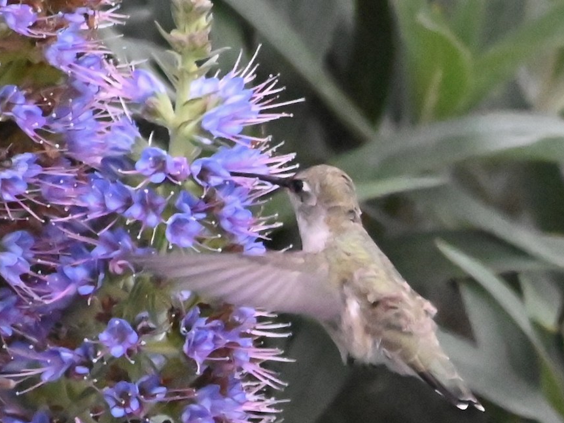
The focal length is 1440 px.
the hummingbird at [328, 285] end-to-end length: 3.9 inches.
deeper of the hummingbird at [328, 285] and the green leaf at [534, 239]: The green leaf.
